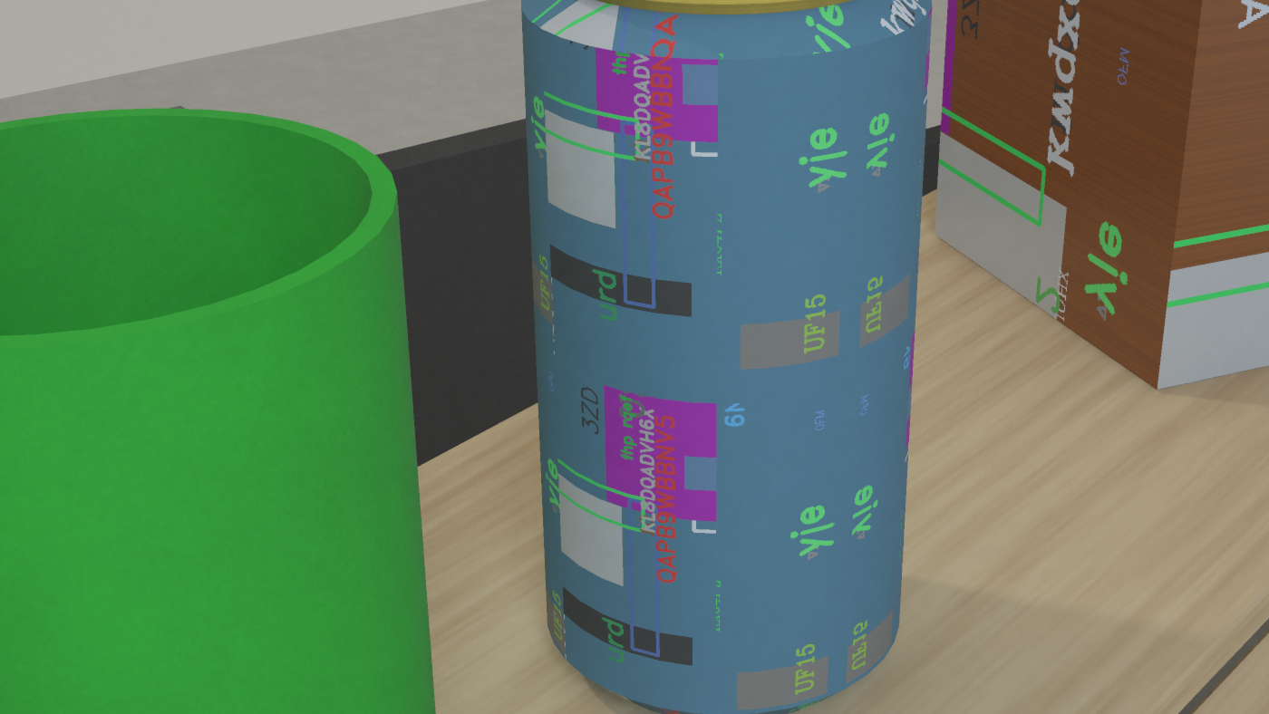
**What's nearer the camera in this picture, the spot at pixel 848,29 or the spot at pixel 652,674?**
spot at pixel 848,29

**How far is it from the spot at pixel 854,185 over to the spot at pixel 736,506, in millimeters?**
53

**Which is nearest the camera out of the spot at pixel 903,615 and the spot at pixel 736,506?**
spot at pixel 736,506

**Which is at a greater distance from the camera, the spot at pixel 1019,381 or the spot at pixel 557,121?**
spot at pixel 1019,381

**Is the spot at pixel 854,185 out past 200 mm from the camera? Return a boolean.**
True

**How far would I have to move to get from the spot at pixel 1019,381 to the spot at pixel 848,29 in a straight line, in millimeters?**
178

